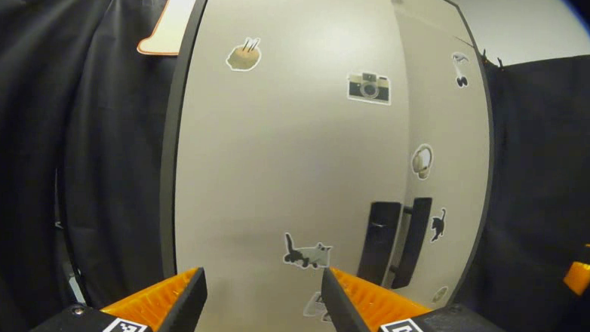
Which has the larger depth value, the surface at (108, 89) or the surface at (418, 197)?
the surface at (108, 89)
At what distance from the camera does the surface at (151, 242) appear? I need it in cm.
55.4 centimetres
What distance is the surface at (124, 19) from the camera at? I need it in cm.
46.3 centimetres
